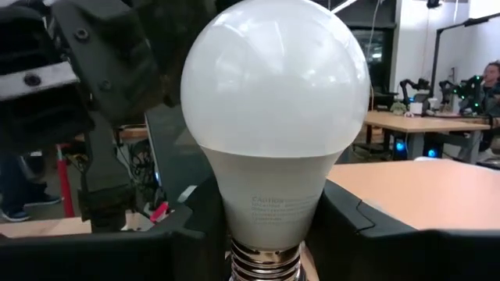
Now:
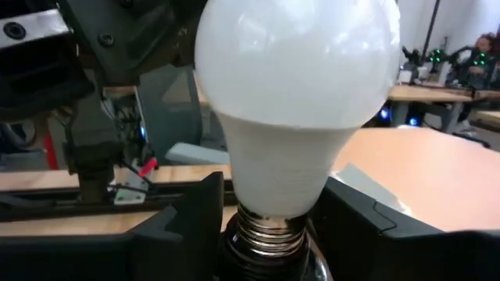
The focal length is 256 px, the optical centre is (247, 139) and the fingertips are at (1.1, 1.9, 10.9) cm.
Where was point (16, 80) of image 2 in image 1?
[29, 122]
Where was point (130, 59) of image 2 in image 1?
[126, 101]
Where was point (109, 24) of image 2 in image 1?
[107, 72]
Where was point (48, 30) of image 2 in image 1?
[59, 78]
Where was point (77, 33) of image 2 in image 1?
[83, 80]
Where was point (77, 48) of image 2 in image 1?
[90, 95]
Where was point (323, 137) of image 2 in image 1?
[305, 165]
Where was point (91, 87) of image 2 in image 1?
[91, 125]
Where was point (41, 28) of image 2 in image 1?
[53, 77]
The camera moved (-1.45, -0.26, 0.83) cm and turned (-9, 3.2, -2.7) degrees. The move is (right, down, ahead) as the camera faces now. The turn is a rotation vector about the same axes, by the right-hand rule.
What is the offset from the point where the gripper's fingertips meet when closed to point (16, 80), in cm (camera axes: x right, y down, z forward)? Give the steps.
Same point in image 1: (29, 122)
Lens distortion: small
Without the rotation = (29, 122) rotated by (9, -3.2, 2.7) degrees = (-1, 67)
Shift in x = -1 - 16 = -17 px
Pixels from centre = -1 - 247 = -248 px
Depth = (focal length · move right - pixels from centre · move ahead) / shift = (256 · (-1.45) - (-248) · 0.83) / (-17) = (-371.2 - (-205.84)) / (-17) = -165.36 / (-17) = 9.7 cm
Right of the camera ≈ -8.9 cm
Down from the camera ≈ -2.3 cm
From the fingertips = (right, down, depth) - fingertips = (-8.9, -2.3, 9.7) - (1.1, 1.9, 10.9) = (-10.0, -4.2, -1.2) cm
Between the fingers? no
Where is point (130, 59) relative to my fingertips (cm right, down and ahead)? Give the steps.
Same point in image 1: (126, 101)
Lens distortion: small
Without the rotation = (126, 101) rotated by (9, -3.2, 2.7) degrees = (106, 50)
Shift in x = 106 - 130 = -24 px
Pixels from centre = 106 - 247 = -141 px
Depth = (focal length · move right - pixels from centre · move ahead) / shift = (256 · (-1.45) - (-141) · 0.83) / (-24) = (-371.2 - (-117.03)) / (-24) = -254.17 / (-24) = 10.6 cm
Right of the camera = (x - centre x) · depth / focal length = (130 - 247) · 10.6 / 256 = -4.8 cm
Down from the camera = (y - centre y) · depth / focal length = (59 - 139) · 10.6 / 256 = -3.3 cm
From the fingertips = (right, down, depth) - fingertips = (-4.8, -3.3, 10.6) - (1.1, 1.9, 10.9) = (-5.9, -5.2, -0.3) cm
Between the fingers? no
